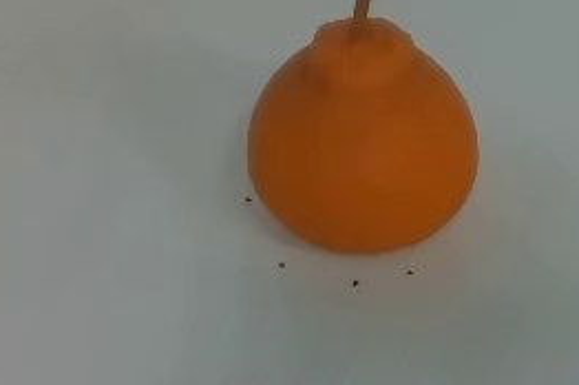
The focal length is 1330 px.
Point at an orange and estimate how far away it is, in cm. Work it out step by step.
Location: (363, 153)
Edge pixels: (283, 63), (450, 221)
Size in pixels = sqrt((450 - 283)^2 + (221 - 63)^2) = 230 px
True size: about 7.8 cm
Depth = focal length * true size / size in pixels = 1330 * 7.8 / 230 = 45.1 cm
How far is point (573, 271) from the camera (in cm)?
48.5
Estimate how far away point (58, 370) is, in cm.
45.2
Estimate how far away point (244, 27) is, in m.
0.584
